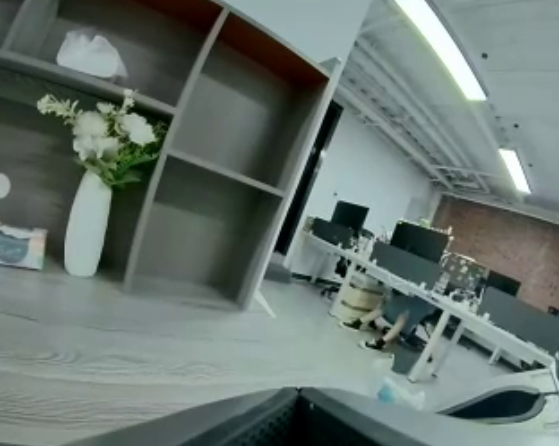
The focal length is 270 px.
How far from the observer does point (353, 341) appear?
7.956 ft

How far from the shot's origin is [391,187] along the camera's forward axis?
174.31 inches

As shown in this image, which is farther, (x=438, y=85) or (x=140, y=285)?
(x=438, y=85)

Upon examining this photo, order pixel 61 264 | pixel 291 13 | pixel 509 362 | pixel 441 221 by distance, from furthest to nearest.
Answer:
pixel 441 221 → pixel 509 362 → pixel 291 13 → pixel 61 264

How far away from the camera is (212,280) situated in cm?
64.6

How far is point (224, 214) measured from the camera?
0.631m

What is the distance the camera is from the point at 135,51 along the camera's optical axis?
0.462 meters

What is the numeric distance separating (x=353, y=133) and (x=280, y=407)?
4.217 metres

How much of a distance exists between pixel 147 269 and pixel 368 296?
2.684 m

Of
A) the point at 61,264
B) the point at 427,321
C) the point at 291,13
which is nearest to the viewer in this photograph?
the point at 61,264

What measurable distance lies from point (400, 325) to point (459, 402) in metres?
2.672

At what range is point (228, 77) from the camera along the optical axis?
561 millimetres

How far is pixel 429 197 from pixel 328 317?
3.551 m

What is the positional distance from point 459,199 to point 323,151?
3208 mm

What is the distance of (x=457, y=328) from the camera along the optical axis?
212.1 centimetres

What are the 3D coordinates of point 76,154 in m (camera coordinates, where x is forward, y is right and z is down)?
(0.463, -0.393, -0.141)

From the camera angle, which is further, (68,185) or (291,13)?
(291,13)

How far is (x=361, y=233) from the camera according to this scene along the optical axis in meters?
3.099

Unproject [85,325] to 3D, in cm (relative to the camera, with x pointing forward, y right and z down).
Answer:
(31.9, -27.5, 13.4)

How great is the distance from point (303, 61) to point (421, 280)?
7.153 feet

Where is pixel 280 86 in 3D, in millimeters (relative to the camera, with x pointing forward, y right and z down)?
(621, 0, -325)

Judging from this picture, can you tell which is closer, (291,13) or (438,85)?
(291,13)

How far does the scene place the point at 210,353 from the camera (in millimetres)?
373
